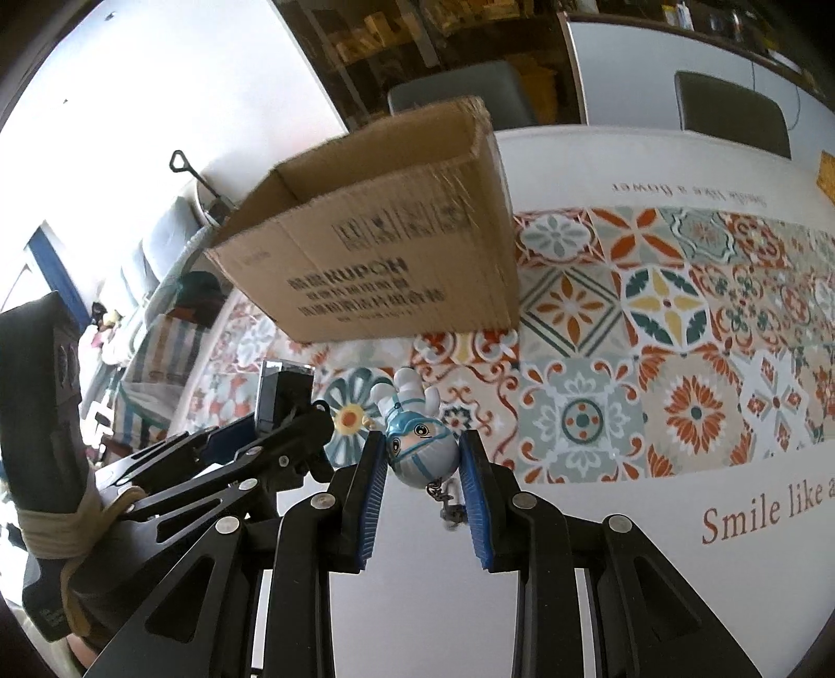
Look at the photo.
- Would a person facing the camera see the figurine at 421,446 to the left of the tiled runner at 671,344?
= no
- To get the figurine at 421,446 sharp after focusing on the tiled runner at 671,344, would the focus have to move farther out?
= no
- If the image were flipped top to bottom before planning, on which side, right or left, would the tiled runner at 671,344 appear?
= right
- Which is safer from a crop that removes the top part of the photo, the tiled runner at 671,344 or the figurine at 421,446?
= the figurine
